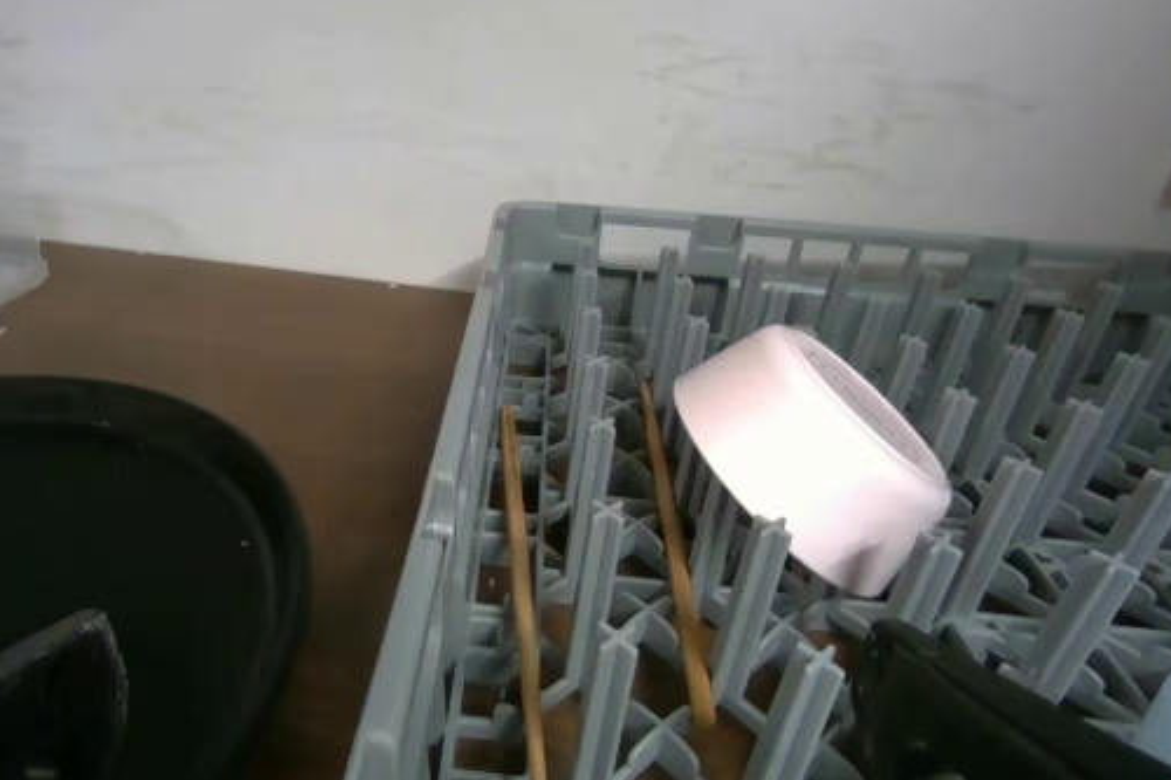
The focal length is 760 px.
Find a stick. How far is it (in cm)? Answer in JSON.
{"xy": [701, 694], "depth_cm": 27.7}
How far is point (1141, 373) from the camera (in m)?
0.423
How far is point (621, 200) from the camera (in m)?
0.591
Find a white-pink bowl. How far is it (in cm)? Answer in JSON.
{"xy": [816, 450], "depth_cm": 27.7}
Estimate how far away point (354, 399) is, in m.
0.495
